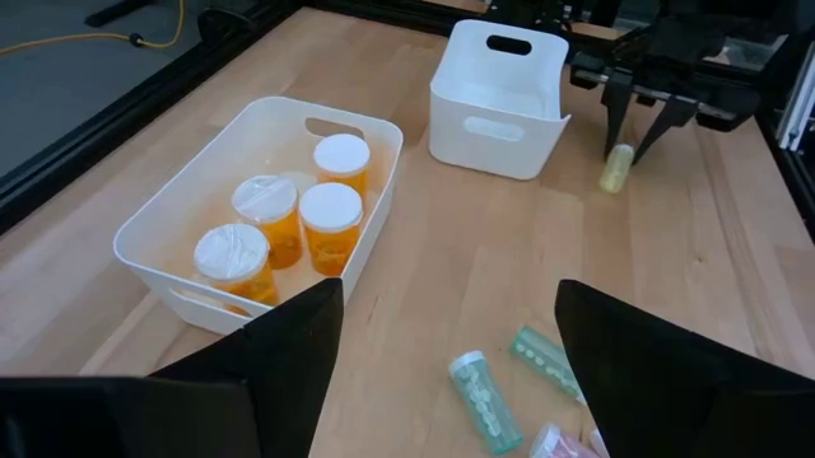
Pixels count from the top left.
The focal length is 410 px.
Gust hitting the yellow bottle @ (231, 256) on its outward-facing side: would it move right or left in the photo?
right
If someone pokes the left side of the yellow bottle @ (231, 256) from the camera's perspective, does it slide closer or farther with respect to the yellow-green bottle @ (620, 157)?
closer
Dragging both straight at the camera, does the yellow-green bottle @ (620, 157) reach it after the yellow bottle @ (231, 256)?
yes
